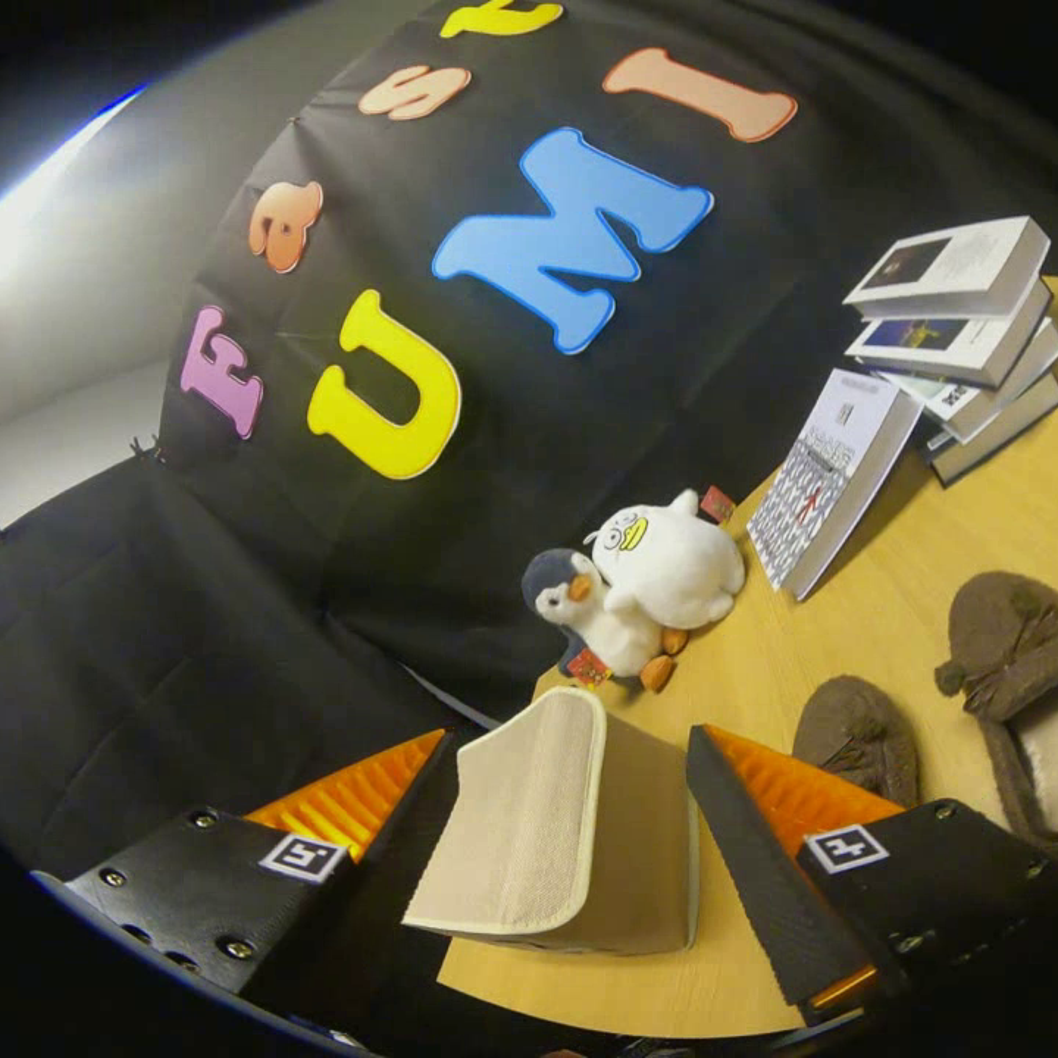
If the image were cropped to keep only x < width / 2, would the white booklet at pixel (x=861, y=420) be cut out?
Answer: Yes
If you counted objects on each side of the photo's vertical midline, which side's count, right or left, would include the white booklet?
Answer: Right
